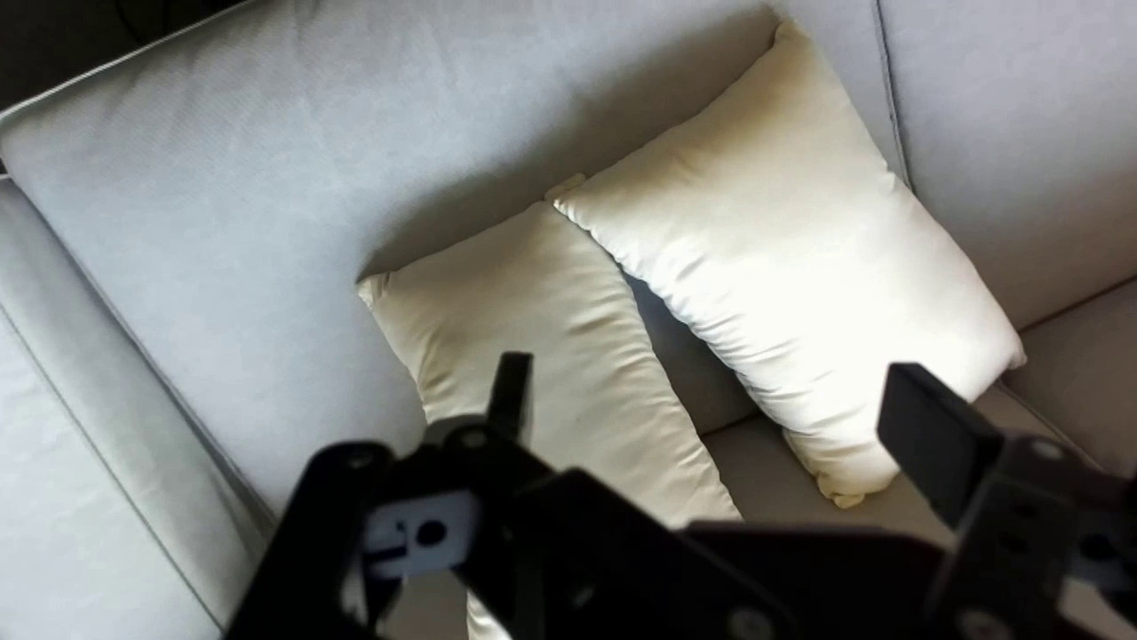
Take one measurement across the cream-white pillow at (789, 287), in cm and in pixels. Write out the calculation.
Actual size ≈ 24.1 cm
Endpoints: (711, 345), (913, 196)
Apparent size = √((913 - 711)² + (345 - 196)²) = 251 px
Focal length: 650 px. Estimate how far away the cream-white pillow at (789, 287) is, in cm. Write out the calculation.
Distance from the camera = focal length × actual size / apparent size = 650 × 24.1 / 251 = 62.4 cm
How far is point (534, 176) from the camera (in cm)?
68.2
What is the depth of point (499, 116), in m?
0.660
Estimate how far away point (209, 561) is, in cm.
71.0
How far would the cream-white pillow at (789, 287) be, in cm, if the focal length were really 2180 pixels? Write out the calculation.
Distance from the camera = focal length × actual size / apparent size = 2180 × 24.1 / 251 = 209.3 cm
